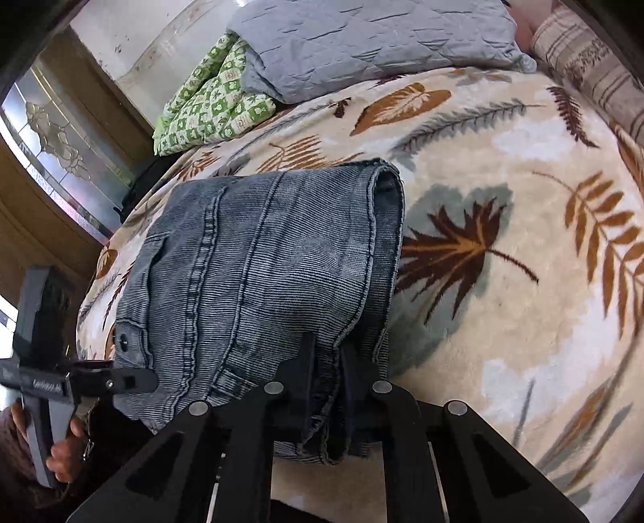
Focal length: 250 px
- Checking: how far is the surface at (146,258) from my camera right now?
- The depth is 0.17 metres.
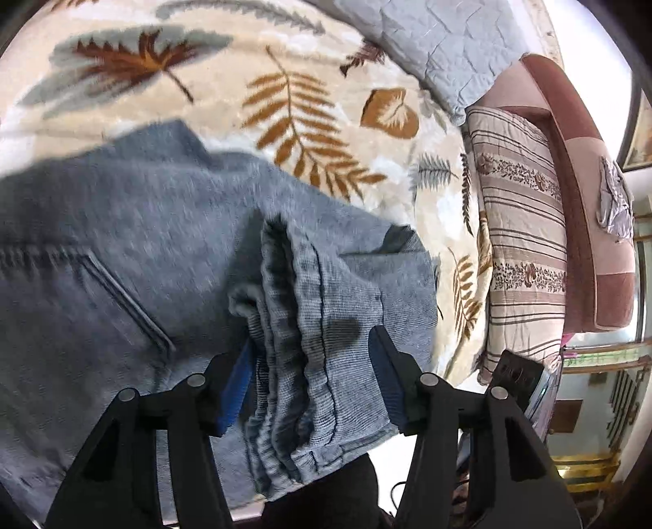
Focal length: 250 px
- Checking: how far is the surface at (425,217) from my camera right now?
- The depth is 0.31 metres.
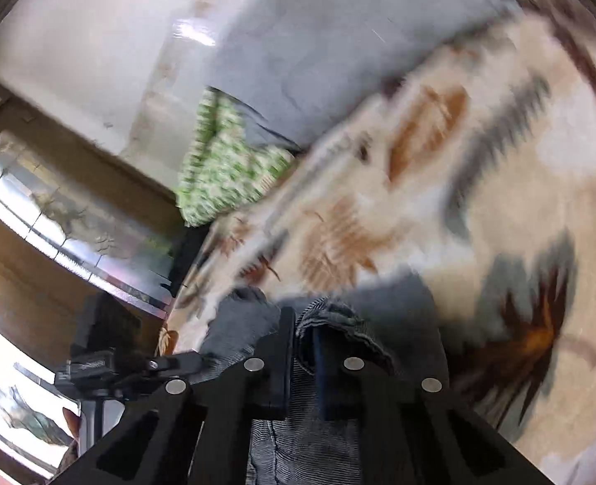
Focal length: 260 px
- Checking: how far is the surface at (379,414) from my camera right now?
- The depth is 0.06 metres.
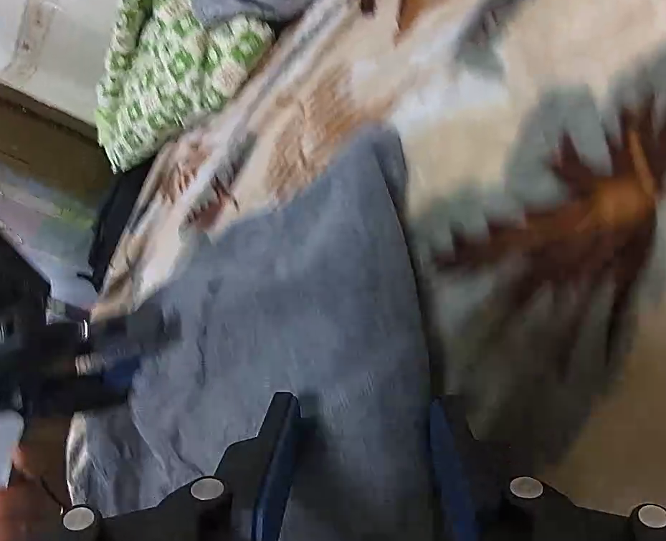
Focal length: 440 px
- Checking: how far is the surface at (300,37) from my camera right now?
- The depth is 0.46 metres.
